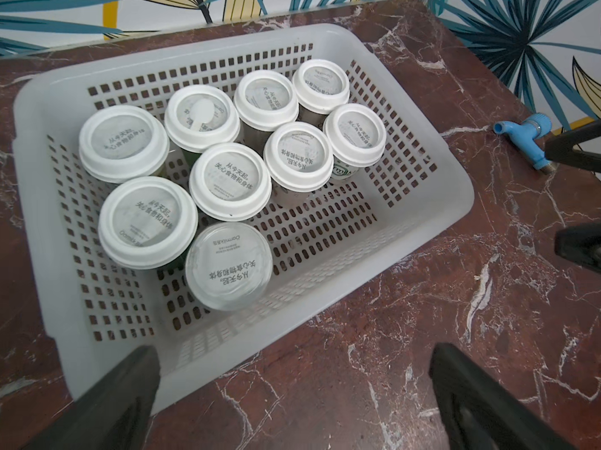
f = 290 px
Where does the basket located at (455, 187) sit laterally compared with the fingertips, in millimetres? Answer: right: 160 millimetres
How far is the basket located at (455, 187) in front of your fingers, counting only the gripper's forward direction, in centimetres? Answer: 19.3 centimetres
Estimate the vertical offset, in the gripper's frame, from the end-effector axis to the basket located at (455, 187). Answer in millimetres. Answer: down: 35 millimetres
